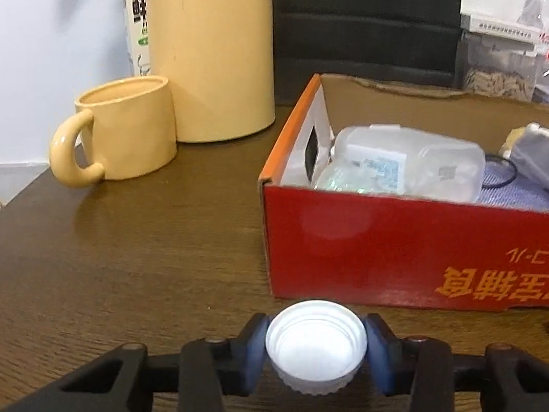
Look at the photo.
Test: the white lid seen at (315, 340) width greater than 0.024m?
yes
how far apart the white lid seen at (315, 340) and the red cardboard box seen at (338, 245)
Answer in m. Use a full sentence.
A string stretched from the white lid seen at (315, 340) to the red cardboard box seen at (338, 245) would measure 0.054m.
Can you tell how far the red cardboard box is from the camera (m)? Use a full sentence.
From where the picture was taken, the red cardboard box is about 0.177m away.
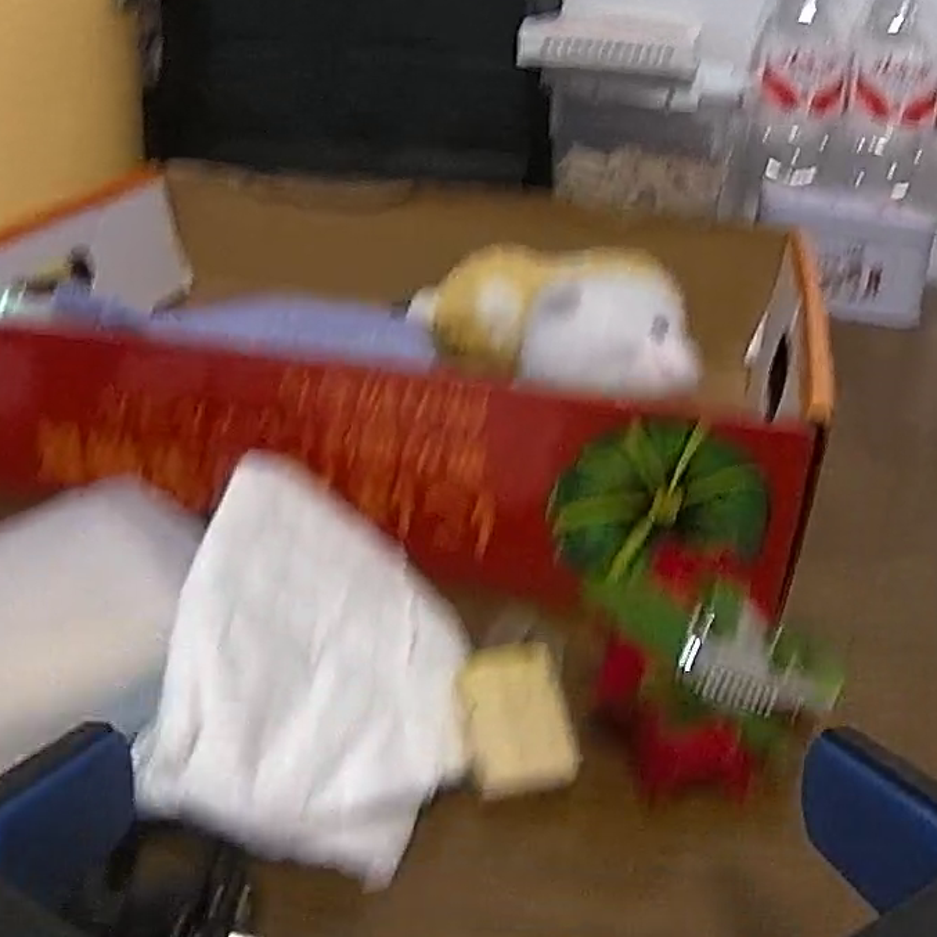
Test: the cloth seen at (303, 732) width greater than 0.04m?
yes
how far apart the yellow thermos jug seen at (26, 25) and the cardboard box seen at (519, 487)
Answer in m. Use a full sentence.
A string stretched from the yellow thermos jug seen at (26, 25) to the cardboard box seen at (519, 487) would measure 0.426m.
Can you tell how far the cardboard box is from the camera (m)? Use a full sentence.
From where the picture was taken, the cardboard box is about 0.282m away.
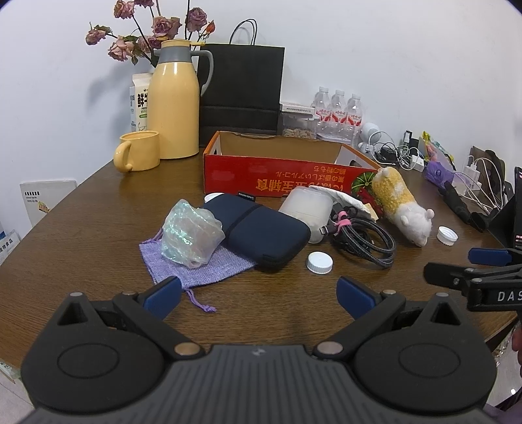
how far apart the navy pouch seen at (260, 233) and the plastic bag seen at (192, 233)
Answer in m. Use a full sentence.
A string stretched from the navy pouch seen at (260, 233) to the plastic bag seen at (192, 233) would measure 0.071m.
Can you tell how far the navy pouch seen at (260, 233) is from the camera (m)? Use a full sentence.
From where the picture was taken, the navy pouch seen at (260, 233) is about 0.256m away.
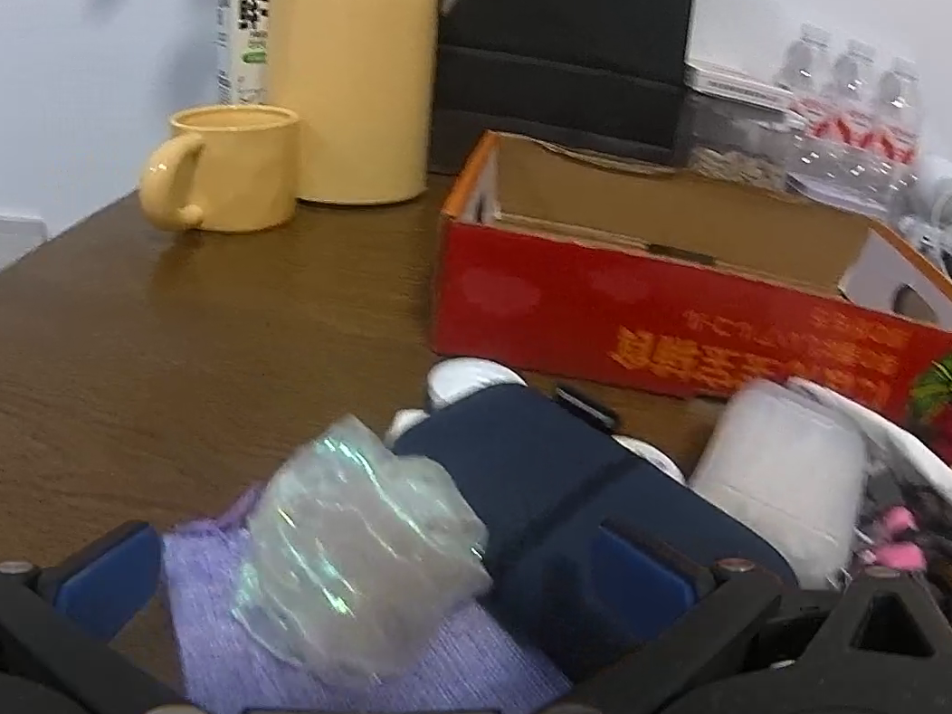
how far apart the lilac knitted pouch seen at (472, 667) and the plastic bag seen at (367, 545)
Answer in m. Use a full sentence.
A string stretched from the lilac knitted pouch seen at (472, 667) to the plastic bag seen at (367, 545) would measure 0.057m.
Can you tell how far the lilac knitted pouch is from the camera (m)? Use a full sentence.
From where the picture was taken, the lilac knitted pouch is about 0.176m away.
